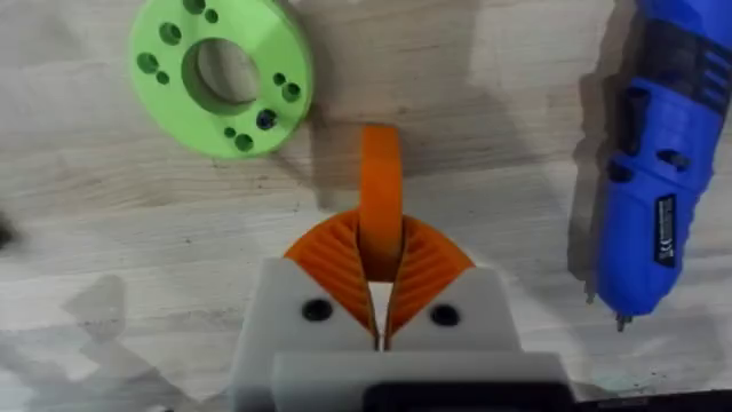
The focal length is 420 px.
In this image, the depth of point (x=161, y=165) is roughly 0.250 meters.
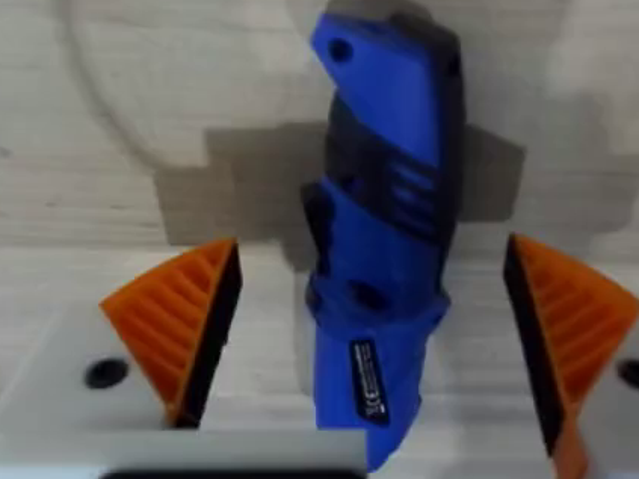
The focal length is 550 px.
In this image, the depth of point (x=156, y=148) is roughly 0.207 meters.
